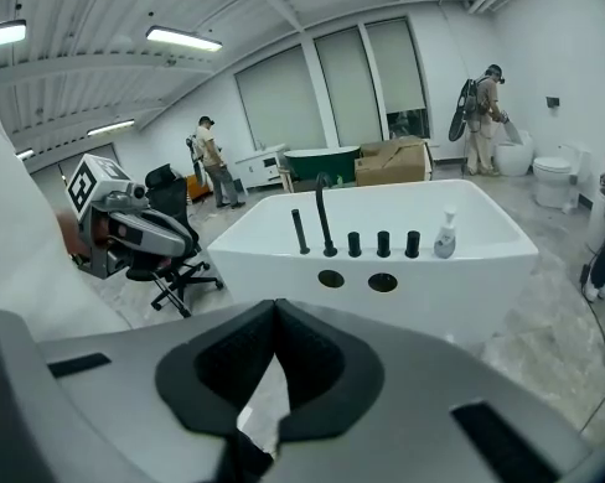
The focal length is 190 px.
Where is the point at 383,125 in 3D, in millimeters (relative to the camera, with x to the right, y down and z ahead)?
(1433, -1881, 2720)

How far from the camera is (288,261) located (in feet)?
2.579

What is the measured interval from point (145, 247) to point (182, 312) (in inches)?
53.85

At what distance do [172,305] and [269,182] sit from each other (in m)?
2.668

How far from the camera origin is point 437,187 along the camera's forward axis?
0.980 m

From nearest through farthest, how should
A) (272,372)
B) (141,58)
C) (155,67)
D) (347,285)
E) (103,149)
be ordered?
(347,285) < (272,372) < (141,58) < (155,67) < (103,149)

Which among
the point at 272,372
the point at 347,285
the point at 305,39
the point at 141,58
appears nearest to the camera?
the point at 347,285

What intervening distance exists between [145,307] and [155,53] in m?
3.425

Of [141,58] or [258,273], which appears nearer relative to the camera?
[258,273]

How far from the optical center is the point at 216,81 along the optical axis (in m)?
2.762

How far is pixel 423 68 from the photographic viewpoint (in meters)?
1.983

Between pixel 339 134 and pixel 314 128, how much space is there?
47.3 cm

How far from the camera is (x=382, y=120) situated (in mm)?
2677

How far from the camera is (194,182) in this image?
3.780 metres

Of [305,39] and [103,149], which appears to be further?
[103,149]

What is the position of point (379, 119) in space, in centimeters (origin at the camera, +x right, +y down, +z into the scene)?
(138.9, -200.5, 271.8)

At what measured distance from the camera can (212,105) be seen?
310.2 centimetres

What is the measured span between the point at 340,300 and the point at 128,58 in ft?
11.527

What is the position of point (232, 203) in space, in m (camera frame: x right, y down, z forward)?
(-1.272, -0.674, 3.208)

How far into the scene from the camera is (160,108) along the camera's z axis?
3.090 m

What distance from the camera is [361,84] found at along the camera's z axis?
97.00 inches

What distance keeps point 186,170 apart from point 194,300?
436.2 cm

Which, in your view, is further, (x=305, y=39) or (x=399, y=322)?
(x=305, y=39)
